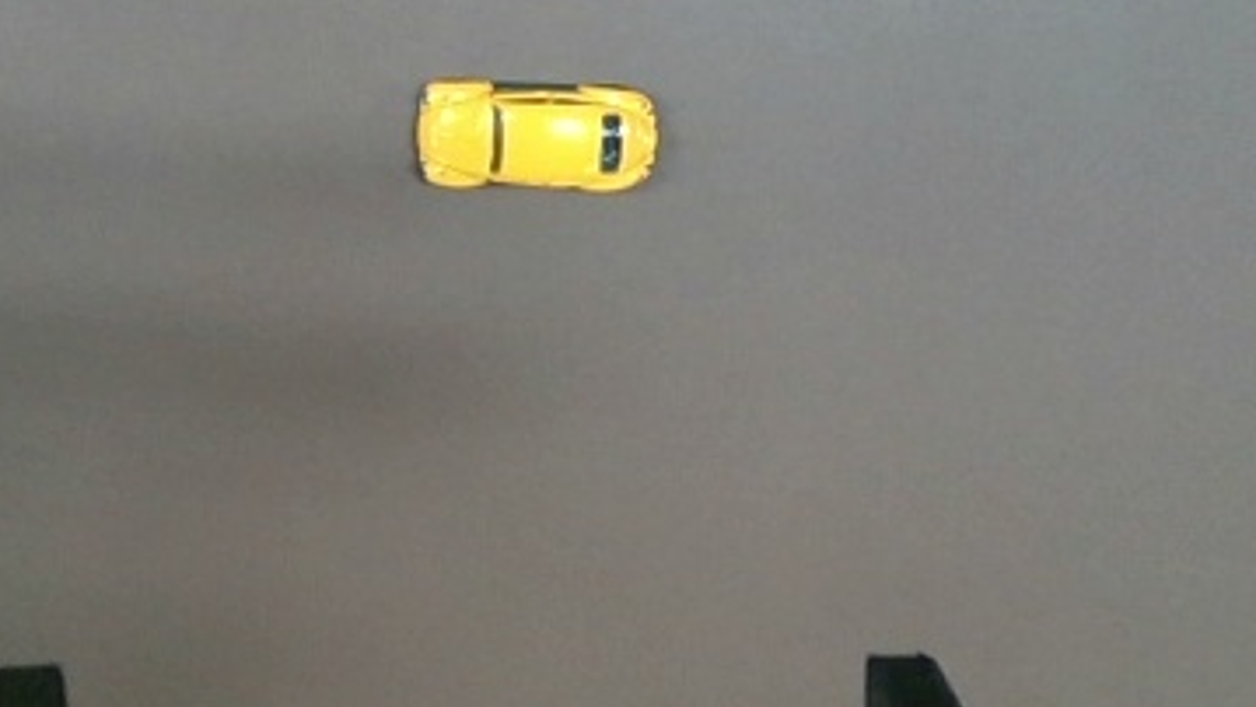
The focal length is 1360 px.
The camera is 61.1 cm above the table.
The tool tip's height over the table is 45.8 cm.
